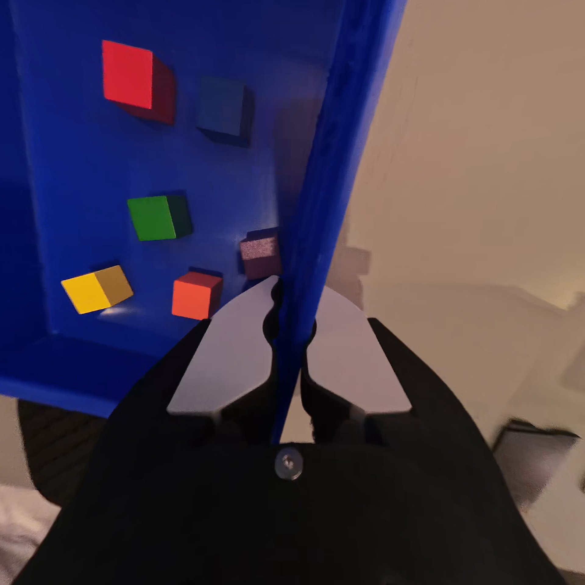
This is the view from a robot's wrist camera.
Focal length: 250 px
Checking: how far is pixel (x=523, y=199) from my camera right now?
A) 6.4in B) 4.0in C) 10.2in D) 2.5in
A)
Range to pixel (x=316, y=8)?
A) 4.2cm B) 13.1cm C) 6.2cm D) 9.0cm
B)
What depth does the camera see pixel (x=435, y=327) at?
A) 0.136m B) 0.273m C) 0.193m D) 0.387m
C)
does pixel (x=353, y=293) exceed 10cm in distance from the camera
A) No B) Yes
B)
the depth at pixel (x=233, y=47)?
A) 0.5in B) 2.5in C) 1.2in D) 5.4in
D)
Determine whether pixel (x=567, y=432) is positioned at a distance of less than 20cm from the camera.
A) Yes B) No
B)
